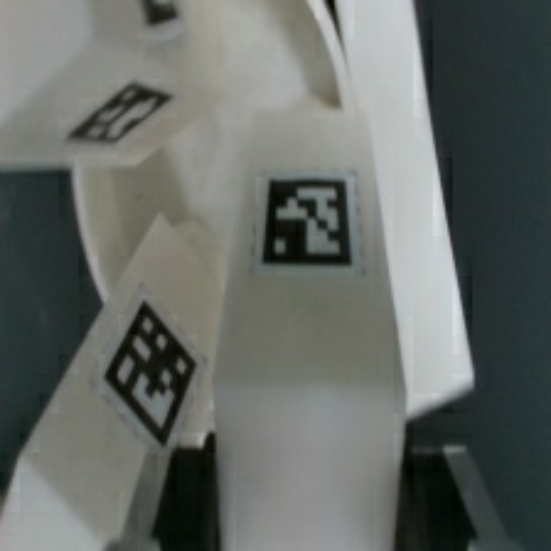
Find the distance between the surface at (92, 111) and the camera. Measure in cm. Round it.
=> 10 centimeters
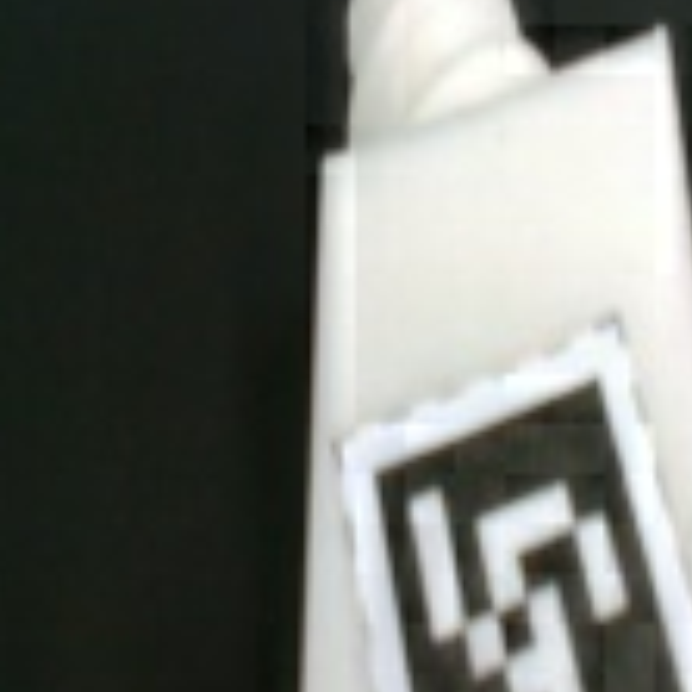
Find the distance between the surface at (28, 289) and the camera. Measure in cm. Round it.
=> 14 centimeters
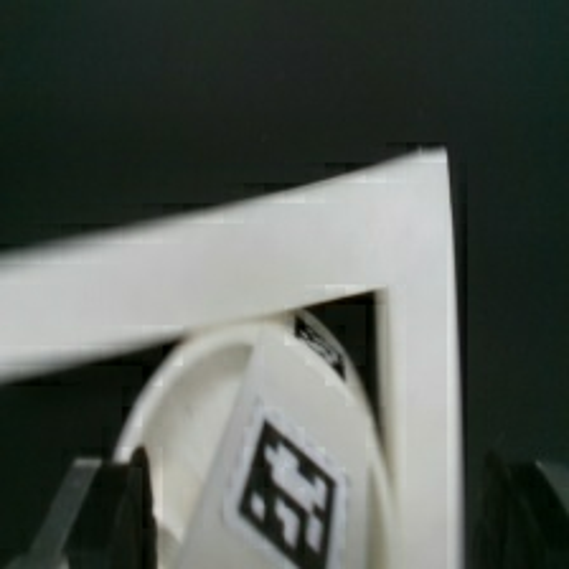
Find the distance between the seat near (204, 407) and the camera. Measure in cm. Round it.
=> 15 centimeters
